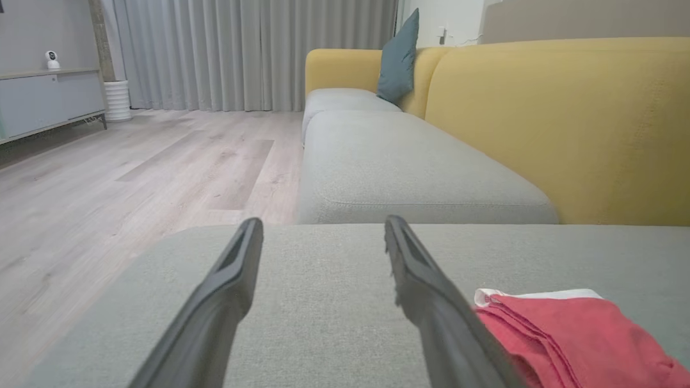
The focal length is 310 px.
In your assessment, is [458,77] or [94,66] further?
[94,66]

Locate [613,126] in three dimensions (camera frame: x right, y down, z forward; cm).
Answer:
(52.6, -13.3, 63.5)

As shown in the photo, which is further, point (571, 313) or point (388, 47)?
point (388, 47)

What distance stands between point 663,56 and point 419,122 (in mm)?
862

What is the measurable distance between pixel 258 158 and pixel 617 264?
1.83 m

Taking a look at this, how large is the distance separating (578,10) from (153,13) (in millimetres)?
3766

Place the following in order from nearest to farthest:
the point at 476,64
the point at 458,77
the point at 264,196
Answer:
the point at 476,64 → the point at 458,77 → the point at 264,196

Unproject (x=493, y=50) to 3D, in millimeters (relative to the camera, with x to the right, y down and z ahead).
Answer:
(528, -512, 1147)

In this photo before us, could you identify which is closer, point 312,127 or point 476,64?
point 476,64

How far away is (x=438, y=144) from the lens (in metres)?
1.00

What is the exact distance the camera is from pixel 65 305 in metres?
0.75

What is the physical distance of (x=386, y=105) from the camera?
1836 mm

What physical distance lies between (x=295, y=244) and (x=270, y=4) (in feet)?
11.92

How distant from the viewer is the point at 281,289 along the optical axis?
1.086 ft

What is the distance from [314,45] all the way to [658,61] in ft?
11.07

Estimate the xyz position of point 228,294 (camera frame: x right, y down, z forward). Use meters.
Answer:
(-0.027, 0.024, 0.071)

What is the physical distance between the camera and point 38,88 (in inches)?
71.05

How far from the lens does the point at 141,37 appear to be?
3256mm

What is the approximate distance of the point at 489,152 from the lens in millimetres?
1045

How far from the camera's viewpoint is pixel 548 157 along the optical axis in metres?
0.79

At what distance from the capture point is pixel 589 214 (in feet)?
2.27

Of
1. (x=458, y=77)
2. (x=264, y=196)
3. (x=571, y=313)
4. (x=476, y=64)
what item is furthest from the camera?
(x=264, y=196)

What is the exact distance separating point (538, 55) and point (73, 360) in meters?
1.14
